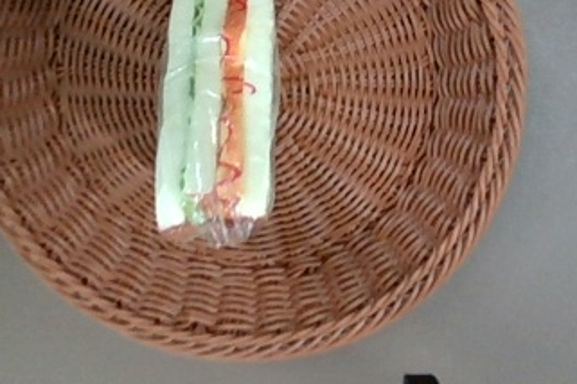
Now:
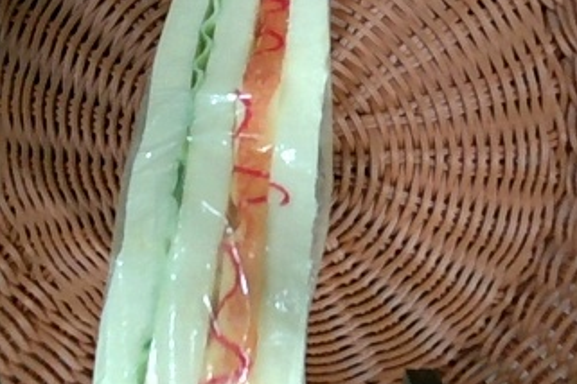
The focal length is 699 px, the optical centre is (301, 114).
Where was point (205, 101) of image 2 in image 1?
[202, 41]
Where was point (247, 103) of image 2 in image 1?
[227, 40]
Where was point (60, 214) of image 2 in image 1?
[107, 141]
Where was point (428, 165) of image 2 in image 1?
[346, 83]
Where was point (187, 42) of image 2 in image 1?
[188, 10]
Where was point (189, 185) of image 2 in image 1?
[198, 87]
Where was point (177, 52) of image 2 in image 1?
[182, 17]
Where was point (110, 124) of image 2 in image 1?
[138, 76]
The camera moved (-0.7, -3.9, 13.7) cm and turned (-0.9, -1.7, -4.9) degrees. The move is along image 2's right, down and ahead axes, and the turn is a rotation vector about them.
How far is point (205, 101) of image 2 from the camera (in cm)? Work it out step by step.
In image 1: (202, 41)
Lens distortion: small
With the camera's turn undone = (202, 41) rotated by (0.9, 1.7, 4.9) degrees = (230, 23)
Parallax in y = 23 - 101 = -78 px
Pixels from centre = 23 - 114 = -91 px
Depth = (focal length · move down - pixels from centre · move ahead) / parallax = (699 · (-3.9) - (-91) · 13.7) / (-78) = (-2726.1 - (-1246.7)) / (-78) = -1479.4 / (-78) = 19.0 cm
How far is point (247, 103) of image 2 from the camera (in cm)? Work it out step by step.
In image 1: (227, 40)
Lens distortion: small
With the camera's turn undone = (227, 40) rotated by (0.9, 1.7, 4.9) degrees = (255, 24)
Parallax in y = 24 - 103 = -79 px
Pixels from centre = 24 - 114 = -90 px
Depth = (focal length · move down - pixels from centre · move ahead) / parallax = (699 · (-3.9) - (-90) · 13.7) / (-79) = (-2726.1 - (-1233)) / (-79) = -1493.1 / (-79) = 18.9 cm
